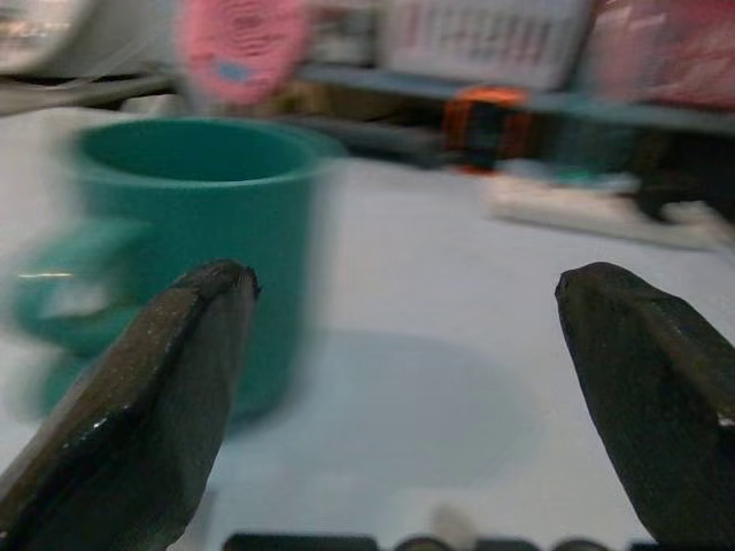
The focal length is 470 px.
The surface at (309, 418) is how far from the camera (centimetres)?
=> Close to 17.3 cm.
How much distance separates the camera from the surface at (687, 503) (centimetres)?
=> I'd estimate 6.2 cm.
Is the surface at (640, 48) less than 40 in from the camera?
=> yes
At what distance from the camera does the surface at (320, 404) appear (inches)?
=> Its depth is about 7.1 in.
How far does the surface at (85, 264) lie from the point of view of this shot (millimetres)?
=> It's roughly 111 mm from the lens.
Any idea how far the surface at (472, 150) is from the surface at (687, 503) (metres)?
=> Close to 0.487 m.
